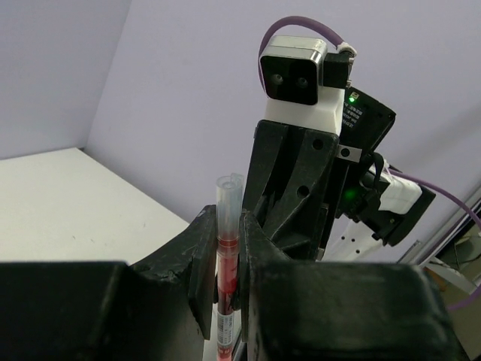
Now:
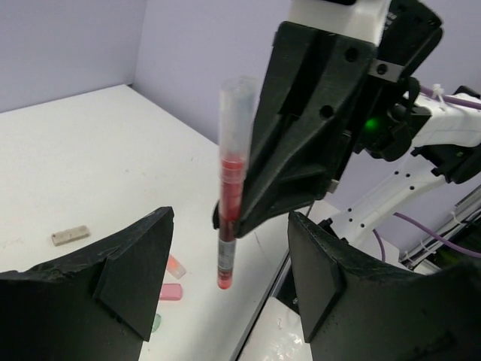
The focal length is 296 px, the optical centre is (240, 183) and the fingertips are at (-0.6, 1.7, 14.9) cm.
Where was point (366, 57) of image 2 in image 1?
[330, 145]
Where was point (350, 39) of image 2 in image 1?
[316, 132]
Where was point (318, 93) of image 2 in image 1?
[294, 176]
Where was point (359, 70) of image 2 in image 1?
[326, 155]
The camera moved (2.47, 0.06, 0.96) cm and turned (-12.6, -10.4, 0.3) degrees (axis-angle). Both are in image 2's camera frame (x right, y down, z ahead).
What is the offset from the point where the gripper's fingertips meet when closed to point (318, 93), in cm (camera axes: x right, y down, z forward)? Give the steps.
Same point in image 1: (294, 176)
Lens distortion: small
Without the rotation = (294, 176) rotated by (12.6, 10.4, -0.3) degrees = (355, 107)
Shift in x = 355 − 318 = 37 px
Pixels from centre = 355 − 240 = 115 px
Depth = (focal length × move right − pixels from centre × move ahead) ÷ shift = (296 × 2.47 − 115 × 0.96) ÷ 37 = (731.12 − 110.4) ÷ 37 = 620.72 ÷ 37 = 16.8 cm
Right of the camera = (x − centre x) × depth ÷ focal length = (318 − 240) × 16.8 ÷ 296 = 4.4 cm
Down from the camera = (y − centre y) × depth ÷ focal length = (93 − 183) × 16.8 ÷ 296 = -5.1 cm
Offset = (right, down, depth) − fingertips = (4.4, -5.1, 16.8) − (-0.6, 1.7, 14.9) = (5.0, -6.8, 1.9) cm
Is that point where the fingertips would close? no
